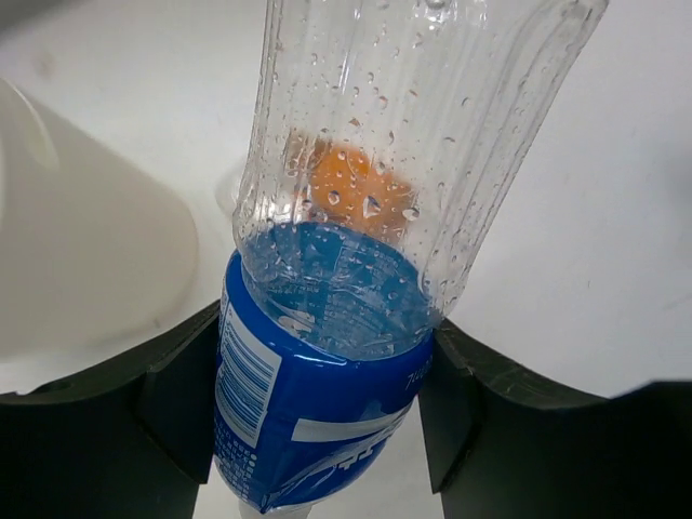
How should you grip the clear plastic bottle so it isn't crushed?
Gently, with light, even pressure.

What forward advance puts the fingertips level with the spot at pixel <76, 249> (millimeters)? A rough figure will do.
70 mm.

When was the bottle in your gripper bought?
I can't tell from the photo when the bottle was bought.

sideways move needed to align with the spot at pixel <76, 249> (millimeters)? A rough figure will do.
Left by 139 mm.

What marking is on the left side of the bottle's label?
There is a barcode with blue stripes on a white background.

